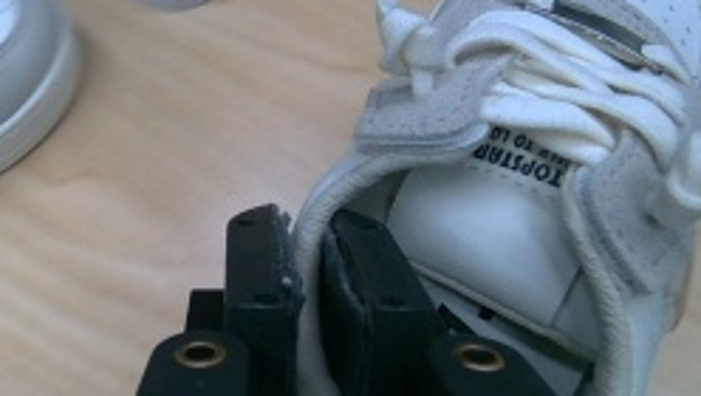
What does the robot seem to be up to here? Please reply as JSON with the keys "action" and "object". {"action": "gripping the edge of the opening, perhaps to pick it up or move it", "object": "white shoe"}
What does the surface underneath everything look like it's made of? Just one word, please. Wood
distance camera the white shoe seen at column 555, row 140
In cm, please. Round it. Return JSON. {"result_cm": 10}
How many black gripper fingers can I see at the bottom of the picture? Two fingers
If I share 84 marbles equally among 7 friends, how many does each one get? 12 marbles each
